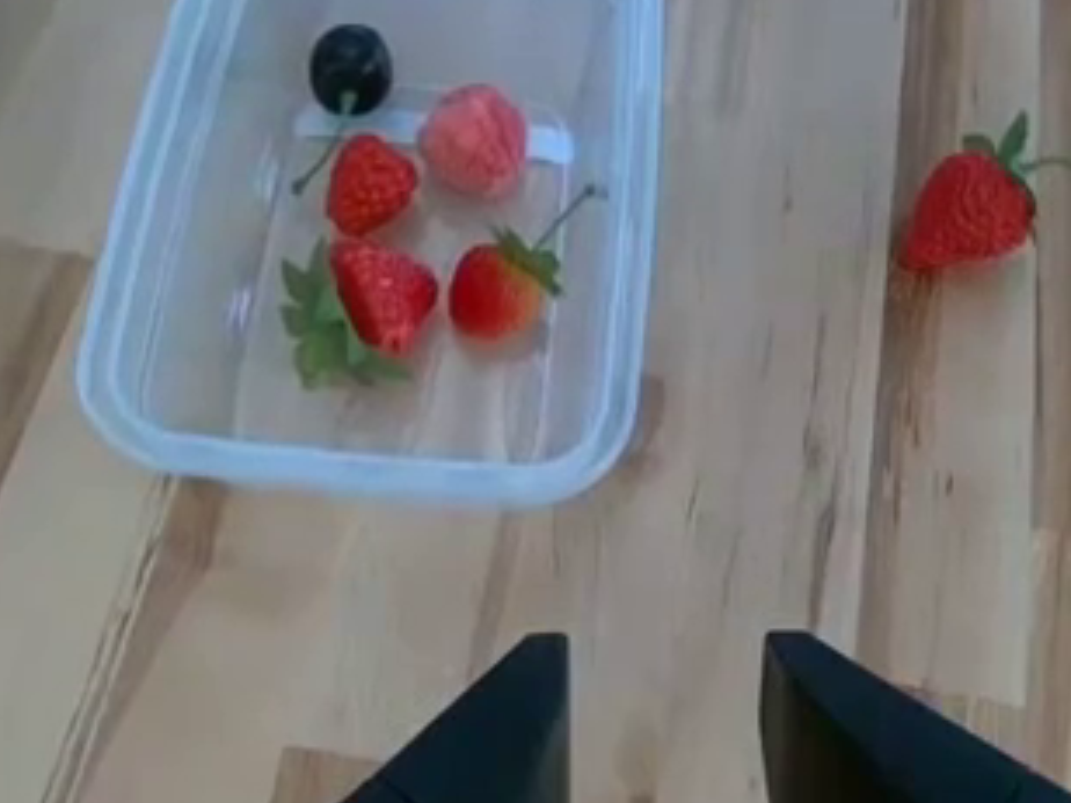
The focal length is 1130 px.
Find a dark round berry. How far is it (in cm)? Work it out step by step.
Position in the image: (349, 67)
Edges: (351, 26), (351, 112)
Span in the image = 112 − 26 = 86 px
True span ≈ 2.4 cm
Depth = focal length × true span ÷ span in the image = 1130 × 2.4 ÷ 86 = 31.5 cm
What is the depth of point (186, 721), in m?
0.268
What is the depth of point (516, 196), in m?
0.321
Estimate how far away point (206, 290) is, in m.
0.306
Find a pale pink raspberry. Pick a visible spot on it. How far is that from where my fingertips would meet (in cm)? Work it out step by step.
Where the fingertips would meet: at (672, 684), depth ≈ 10.9 cm
Pale pink raspberry: at (471, 133), depth ≈ 30.9 cm
Forward = object depth − fingertip depth = 30.9 − 10.9 = 20.0 cm
Right of the fingertips ≈ -3.6 cm
Down from the fingertips ≈ -11.7 cm
Distance = √(forward² + right² + down²) = √(20.0² + (-3.6)² + (-11.7)²) = 23.4 cm
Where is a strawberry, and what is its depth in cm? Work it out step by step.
Position in the image: (975, 217)
Edges: (941, 168), (1020, 242)
Span in the image = √((1020 − 941)² + (242 − 168)²) = 108 px
True span ≈ 2.9 cm
Depth = focal length × true span ÷ span in the image = 1130 × 2.9 ÷ 108 = 30.3 cm
